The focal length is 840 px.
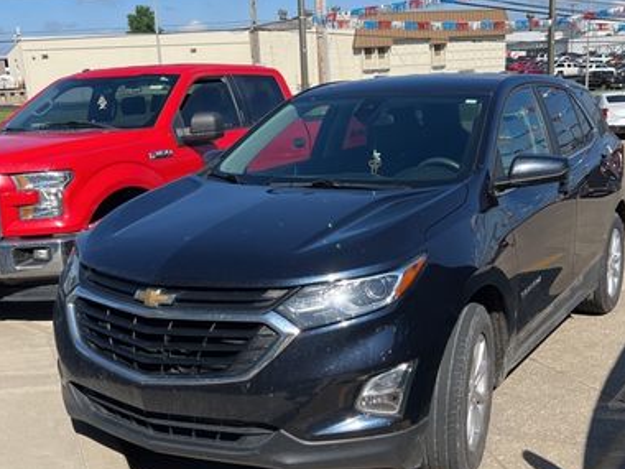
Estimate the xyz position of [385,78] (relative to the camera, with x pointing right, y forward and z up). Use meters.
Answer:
(0.48, 5.47, 1.01)

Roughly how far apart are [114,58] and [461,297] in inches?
2272

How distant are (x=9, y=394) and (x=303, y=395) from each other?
2.59 m

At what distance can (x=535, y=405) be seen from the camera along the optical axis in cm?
454

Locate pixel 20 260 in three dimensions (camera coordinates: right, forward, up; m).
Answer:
(-1.99, 5.80, -0.18)

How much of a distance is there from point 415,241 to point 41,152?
3572 millimetres

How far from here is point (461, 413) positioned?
3.45 meters

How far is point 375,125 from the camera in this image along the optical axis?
4.68 m

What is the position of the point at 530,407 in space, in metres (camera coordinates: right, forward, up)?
(1.19, 4.53, -0.94)

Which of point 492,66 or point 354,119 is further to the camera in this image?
point 492,66

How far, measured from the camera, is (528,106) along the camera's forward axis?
4.90 metres

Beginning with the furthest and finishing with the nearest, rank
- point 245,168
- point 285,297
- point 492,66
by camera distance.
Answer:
point 492,66
point 245,168
point 285,297

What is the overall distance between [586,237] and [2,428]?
3.65 m

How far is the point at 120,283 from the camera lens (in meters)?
3.48

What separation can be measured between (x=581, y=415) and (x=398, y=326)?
176cm

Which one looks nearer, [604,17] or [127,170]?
[127,170]

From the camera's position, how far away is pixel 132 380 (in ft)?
11.0

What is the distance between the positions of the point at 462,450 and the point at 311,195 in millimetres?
1382

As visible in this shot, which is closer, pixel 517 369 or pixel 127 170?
pixel 517 369

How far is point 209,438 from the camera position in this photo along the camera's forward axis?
3298 mm

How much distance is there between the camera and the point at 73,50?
56.5 meters

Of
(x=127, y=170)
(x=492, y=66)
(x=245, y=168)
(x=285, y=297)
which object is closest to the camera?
(x=285, y=297)

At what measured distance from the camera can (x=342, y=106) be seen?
499 centimetres
